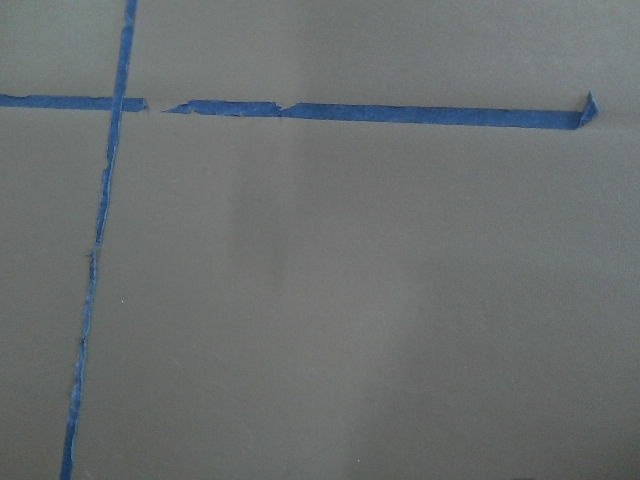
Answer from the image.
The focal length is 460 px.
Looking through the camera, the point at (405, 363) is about 27.0cm away.
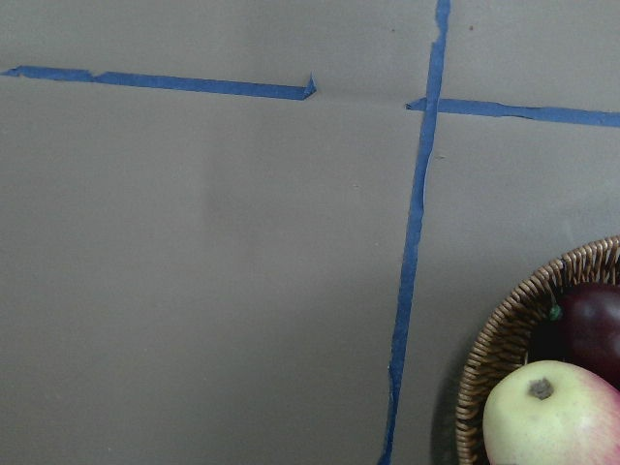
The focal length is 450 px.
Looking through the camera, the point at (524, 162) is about 31.2cm away.
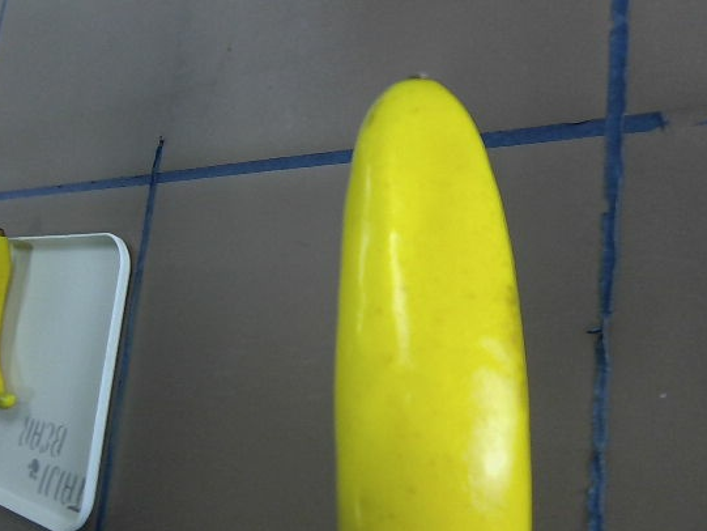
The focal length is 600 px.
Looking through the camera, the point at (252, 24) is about 52.0cm away.
